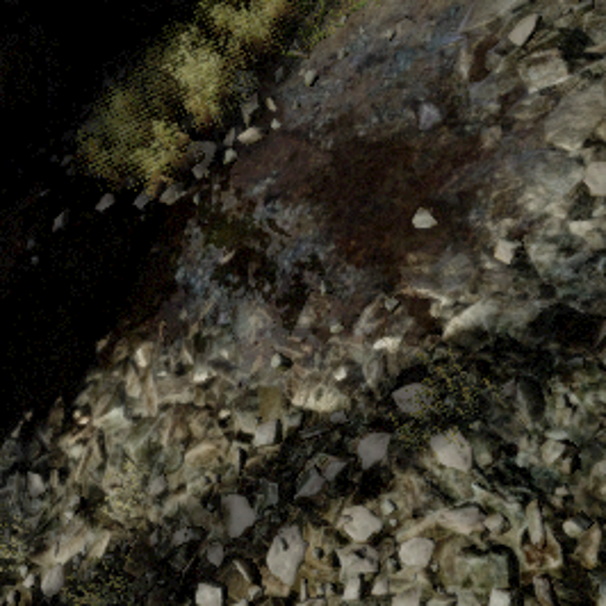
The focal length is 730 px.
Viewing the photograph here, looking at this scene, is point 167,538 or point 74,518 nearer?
point 167,538

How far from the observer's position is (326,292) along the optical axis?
3.37 metres

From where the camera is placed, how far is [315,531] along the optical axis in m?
2.85

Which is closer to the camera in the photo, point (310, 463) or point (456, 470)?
point (456, 470)

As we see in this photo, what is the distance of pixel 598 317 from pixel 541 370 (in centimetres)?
27

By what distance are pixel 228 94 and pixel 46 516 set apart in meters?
2.60

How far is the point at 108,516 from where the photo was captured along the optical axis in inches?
136

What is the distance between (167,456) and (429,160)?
6.10 ft

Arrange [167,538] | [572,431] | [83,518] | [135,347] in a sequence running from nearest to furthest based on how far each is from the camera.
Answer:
[572,431], [167,538], [83,518], [135,347]

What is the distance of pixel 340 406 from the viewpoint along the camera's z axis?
10.1ft

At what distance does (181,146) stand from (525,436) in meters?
2.77

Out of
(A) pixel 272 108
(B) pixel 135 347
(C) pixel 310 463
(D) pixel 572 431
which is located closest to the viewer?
(D) pixel 572 431

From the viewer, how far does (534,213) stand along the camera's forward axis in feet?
9.93

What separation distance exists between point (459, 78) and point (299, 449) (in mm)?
1916

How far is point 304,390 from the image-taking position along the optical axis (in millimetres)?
3204

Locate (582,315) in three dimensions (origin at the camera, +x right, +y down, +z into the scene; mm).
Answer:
(1002, 56, 2713)

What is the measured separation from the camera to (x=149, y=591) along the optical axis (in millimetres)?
3126

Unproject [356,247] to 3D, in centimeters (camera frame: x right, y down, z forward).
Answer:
(24, -25, 344)

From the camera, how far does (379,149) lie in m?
3.66

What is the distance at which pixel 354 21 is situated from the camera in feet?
13.9

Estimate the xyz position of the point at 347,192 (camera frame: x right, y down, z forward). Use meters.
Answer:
(0.21, -0.53, 3.64)

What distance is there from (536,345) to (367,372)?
69cm

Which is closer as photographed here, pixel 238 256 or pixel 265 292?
pixel 265 292
